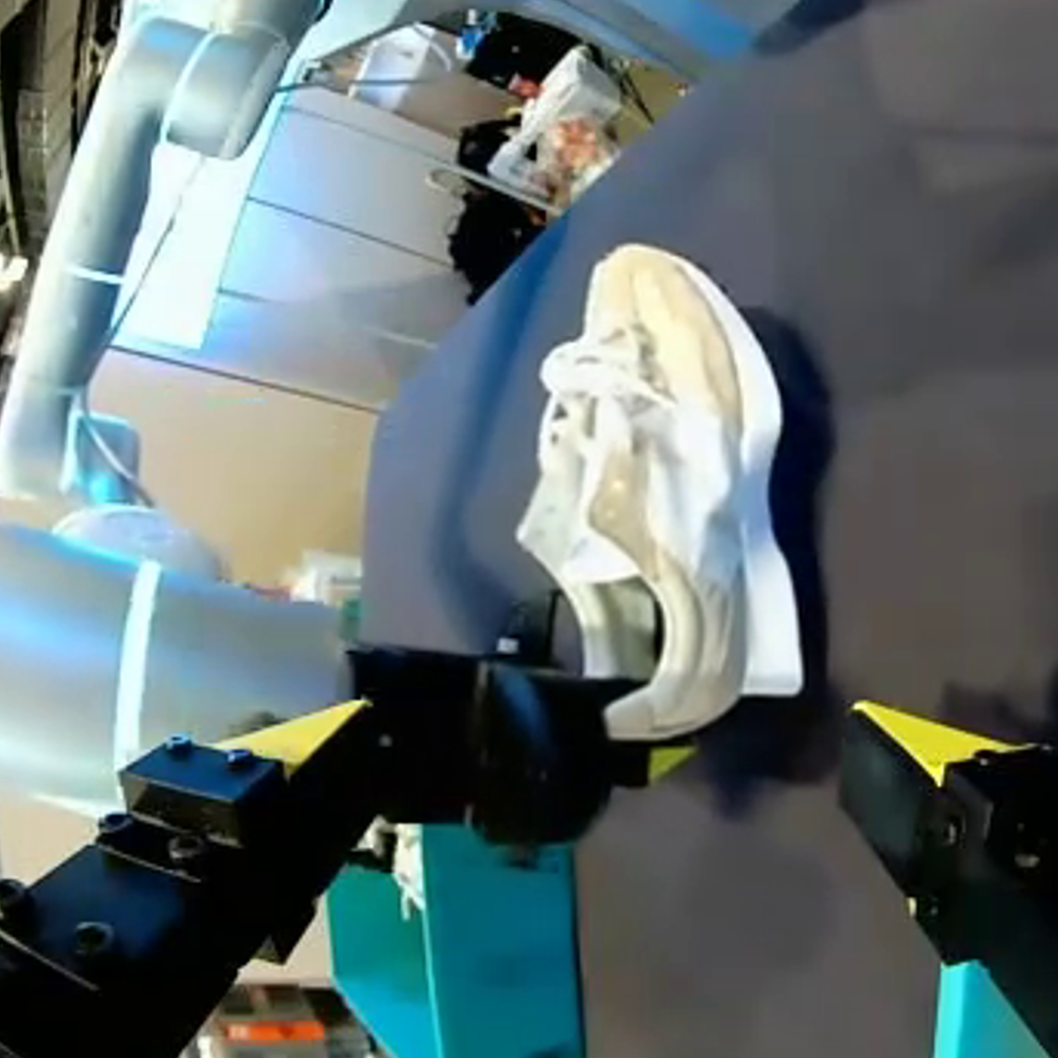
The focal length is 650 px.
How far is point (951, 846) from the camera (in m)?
0.07
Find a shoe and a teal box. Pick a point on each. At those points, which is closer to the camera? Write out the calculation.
Shoe: pixel (643, 522), depth ≈ 30.8 cm
Teal box: pixel (467, 985), depth ≈ 39.0 cm
Comparison: 30.8 < 39.0
Closer to the camera: shoe
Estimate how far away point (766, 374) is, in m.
0.35
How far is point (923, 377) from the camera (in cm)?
33.9
